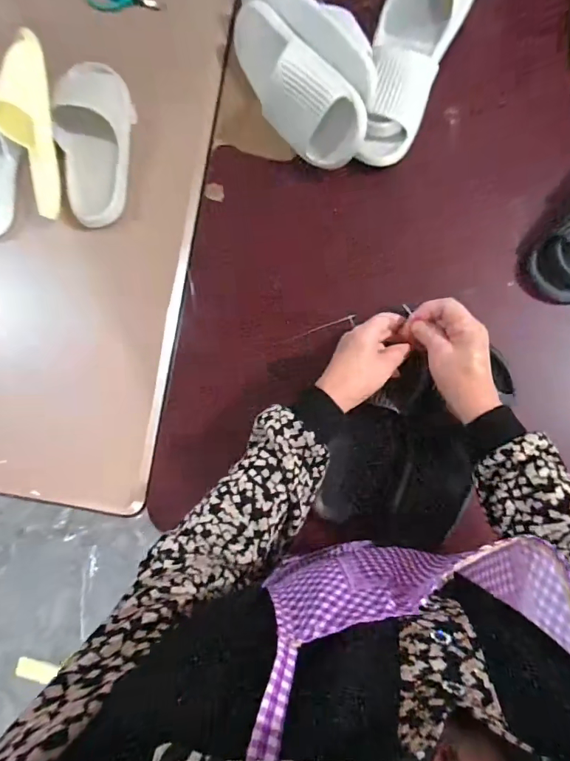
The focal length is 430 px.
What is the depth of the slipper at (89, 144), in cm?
66.4
